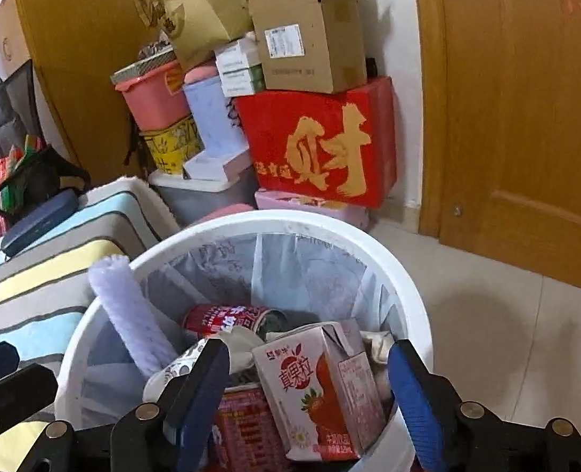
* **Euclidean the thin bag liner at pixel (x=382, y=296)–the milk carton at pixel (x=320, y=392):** 3 inches.
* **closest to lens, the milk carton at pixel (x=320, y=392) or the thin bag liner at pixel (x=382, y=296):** The milk carton.
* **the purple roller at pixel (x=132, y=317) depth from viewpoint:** 8 inches.
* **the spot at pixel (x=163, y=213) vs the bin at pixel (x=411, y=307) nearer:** The bin at pixel (x=411, y=307).
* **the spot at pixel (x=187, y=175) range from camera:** 41 inches.
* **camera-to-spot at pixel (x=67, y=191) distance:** 16 inches.
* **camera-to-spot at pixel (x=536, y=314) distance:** 26 inches.
